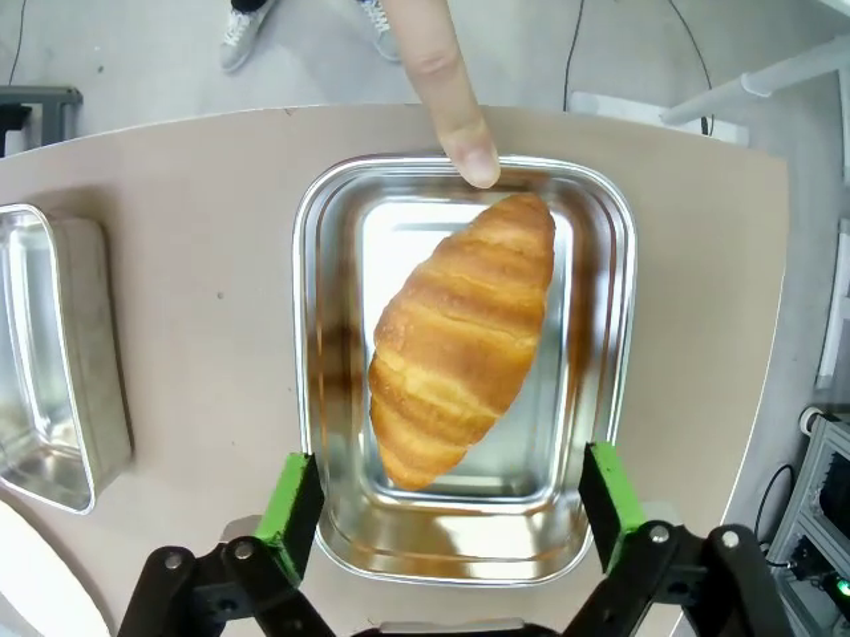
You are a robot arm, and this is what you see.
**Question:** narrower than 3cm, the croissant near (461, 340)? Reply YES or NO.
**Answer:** NO.

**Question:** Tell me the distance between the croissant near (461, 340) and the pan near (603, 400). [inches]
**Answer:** 2.5

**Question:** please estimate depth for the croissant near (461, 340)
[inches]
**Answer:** 7.2

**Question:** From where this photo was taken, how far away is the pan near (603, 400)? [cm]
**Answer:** 18.5

